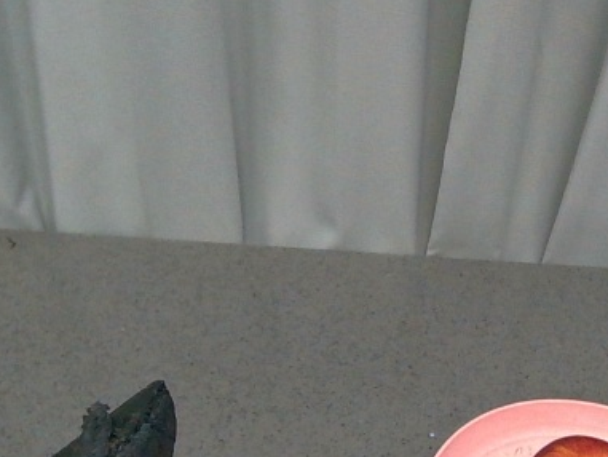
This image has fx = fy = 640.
<question>Is the spot at 246,266 more in the foreground than the spot at 8,345? Answer in JSON.</question>
<answer>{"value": false}</answer>
<question>Between the spot at 35,136 and the spot at 516,56, what's the distance (cm)? Answer in JSON.</question>
<answer>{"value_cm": 48.8}</answer>
<question>Is the separation between the spot at 516,56 and the camera under 30 centimeters? Answer in JSON.</question>
<answer>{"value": false}</answer>
<question>Is the spot at 449,133 out past 20 centimeters from the camera? Answer in JSON.</question>
<answer>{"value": true}</answer>
<question>How far is the spot at 246,266 from the spot at 449,133 (cm)? Answer in JSON.</question>
<answer>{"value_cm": 24.3}</answer>
<question>Using depth, how far is the spot at 8,345 from the spot at 50,144 (cm)? Answer in JSON.</question>
<answer>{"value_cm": 22.3}</answer>
